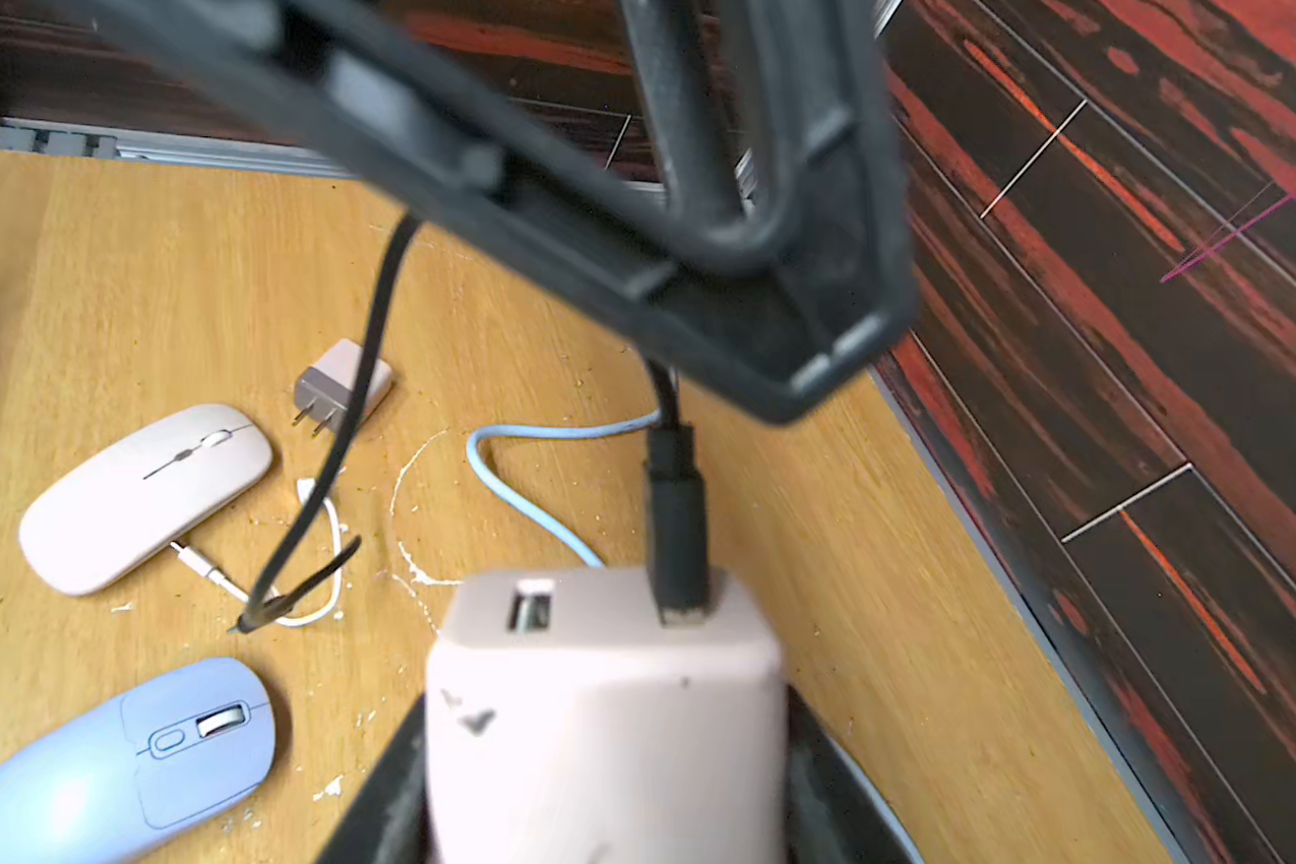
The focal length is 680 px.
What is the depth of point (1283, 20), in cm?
40.8
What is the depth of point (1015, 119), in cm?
55.1
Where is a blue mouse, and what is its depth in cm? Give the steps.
Pixel: (163, 755)
Edges: (62, 727), (143, 853)
Size in pixels = √((143 - 62)² + (853 - 727)²) = 150 px
Physical size ≈ 5.5 cm
Depth = focal length · physical size / size in pixels = 680 · 5.5 / 150 = 24.9 cm
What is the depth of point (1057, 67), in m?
0.52
